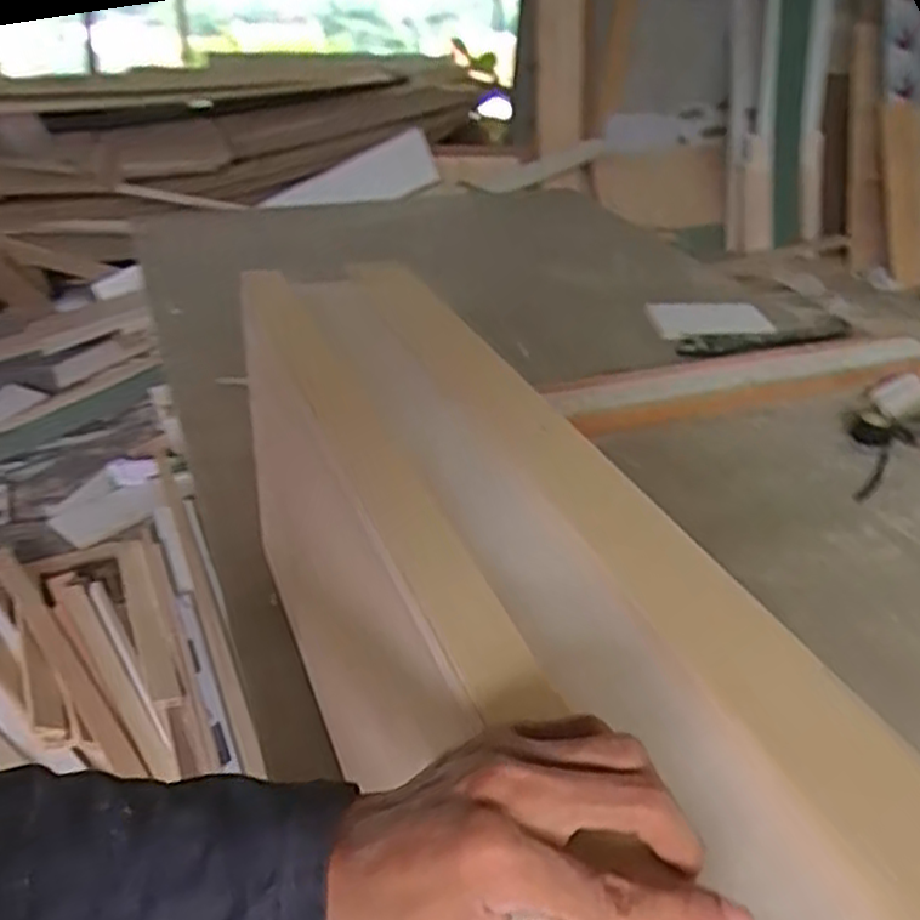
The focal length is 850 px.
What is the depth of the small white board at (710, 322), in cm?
154.8
